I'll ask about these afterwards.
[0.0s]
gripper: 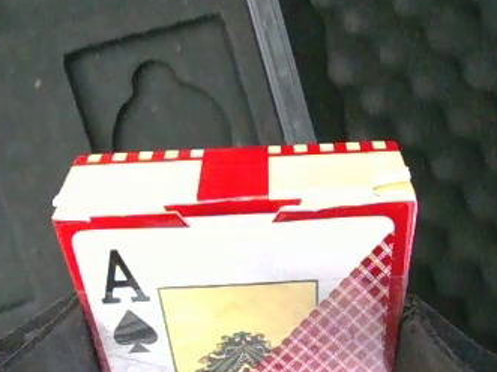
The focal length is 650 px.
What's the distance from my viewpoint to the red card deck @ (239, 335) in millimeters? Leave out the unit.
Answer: 131
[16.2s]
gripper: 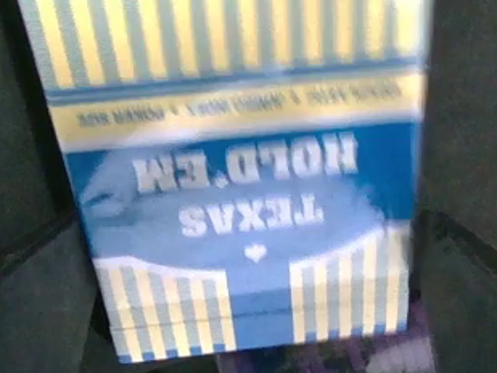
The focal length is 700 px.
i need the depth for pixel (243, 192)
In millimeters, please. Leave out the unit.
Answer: 127
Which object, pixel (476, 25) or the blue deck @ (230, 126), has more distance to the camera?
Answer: pixel (476, 25)
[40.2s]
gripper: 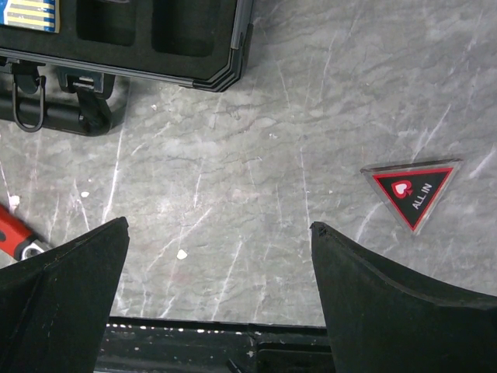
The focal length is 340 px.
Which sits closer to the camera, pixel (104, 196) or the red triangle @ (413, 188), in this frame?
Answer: red triangle @ (413, 188)
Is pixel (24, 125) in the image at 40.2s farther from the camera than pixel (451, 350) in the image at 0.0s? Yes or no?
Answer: Yes
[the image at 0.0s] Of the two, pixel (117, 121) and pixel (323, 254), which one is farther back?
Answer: pixel (117, 121)
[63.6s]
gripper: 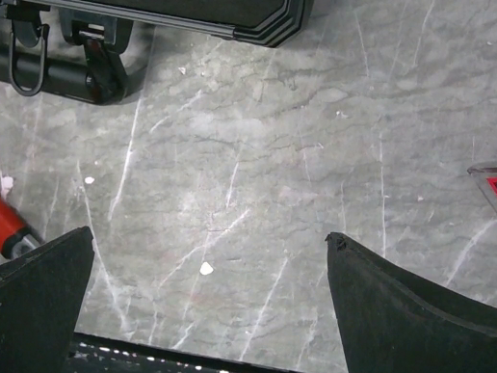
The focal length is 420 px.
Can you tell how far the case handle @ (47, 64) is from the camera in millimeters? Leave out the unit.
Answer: 256
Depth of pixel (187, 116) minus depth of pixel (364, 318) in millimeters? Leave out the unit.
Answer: 156
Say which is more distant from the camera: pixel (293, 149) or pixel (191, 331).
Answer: pixel (191, 331)
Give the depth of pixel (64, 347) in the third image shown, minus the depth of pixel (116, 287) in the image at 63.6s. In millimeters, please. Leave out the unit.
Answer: -225
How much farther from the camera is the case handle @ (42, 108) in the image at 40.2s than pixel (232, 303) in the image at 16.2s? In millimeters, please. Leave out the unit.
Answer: 114
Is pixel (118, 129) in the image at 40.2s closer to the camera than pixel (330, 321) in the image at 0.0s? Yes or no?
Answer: No
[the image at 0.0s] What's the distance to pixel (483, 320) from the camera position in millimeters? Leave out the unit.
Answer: 262
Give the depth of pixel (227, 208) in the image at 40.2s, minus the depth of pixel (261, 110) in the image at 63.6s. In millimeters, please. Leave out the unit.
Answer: 39
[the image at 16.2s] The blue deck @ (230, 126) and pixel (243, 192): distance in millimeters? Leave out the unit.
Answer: 14
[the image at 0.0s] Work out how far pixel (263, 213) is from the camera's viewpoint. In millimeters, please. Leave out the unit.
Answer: 114
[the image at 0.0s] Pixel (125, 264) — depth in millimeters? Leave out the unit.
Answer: 121
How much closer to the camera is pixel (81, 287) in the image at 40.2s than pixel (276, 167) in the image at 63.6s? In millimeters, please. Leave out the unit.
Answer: 156
